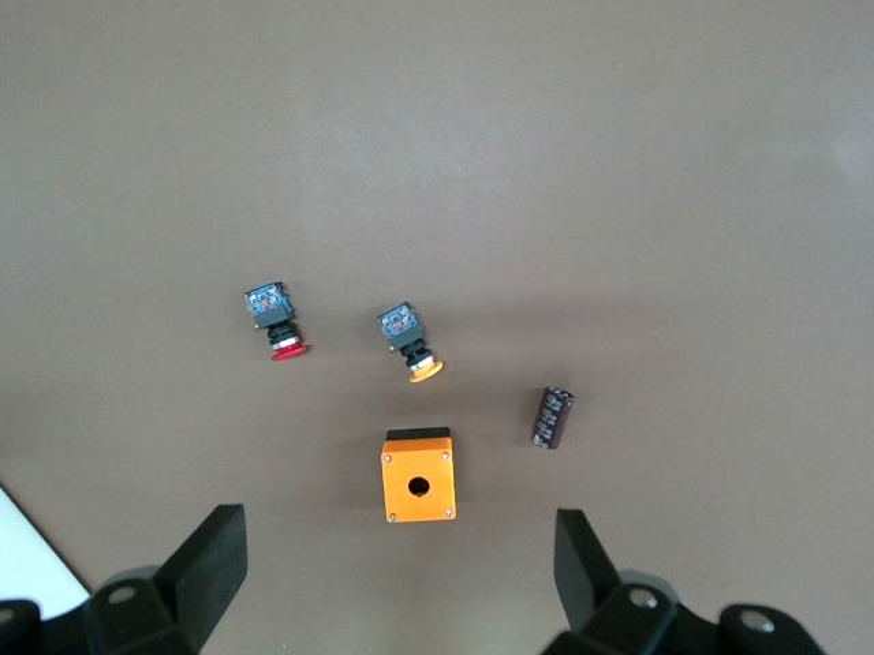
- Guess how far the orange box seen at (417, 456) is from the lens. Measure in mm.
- Looks like 534 mm.
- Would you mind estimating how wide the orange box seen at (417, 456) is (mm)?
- It measures about 71 mm.
